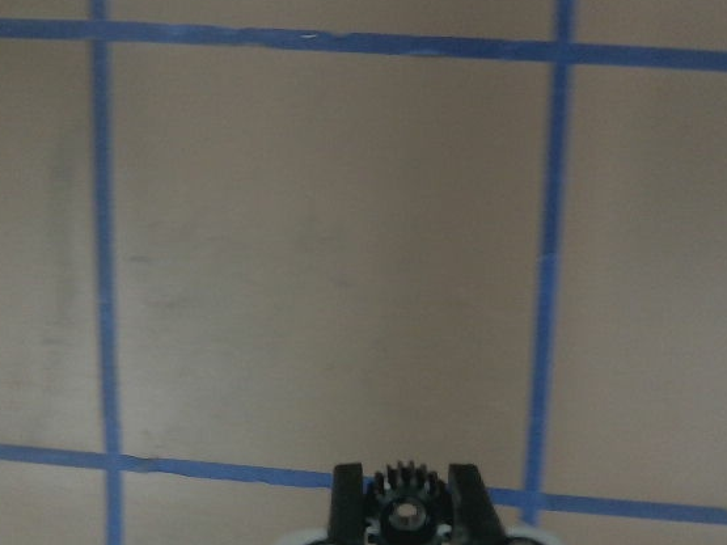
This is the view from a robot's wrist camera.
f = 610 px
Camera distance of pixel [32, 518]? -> 35.5 centimetres
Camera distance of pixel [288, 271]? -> 32.5 centimetres
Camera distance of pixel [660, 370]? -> 32.0 centimetres
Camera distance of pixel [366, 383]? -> 33.1 centimetres
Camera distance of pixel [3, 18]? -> 31.7 centimetres
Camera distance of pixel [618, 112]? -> 30.4 centimetres
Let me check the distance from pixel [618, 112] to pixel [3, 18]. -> 31.9 centimetres
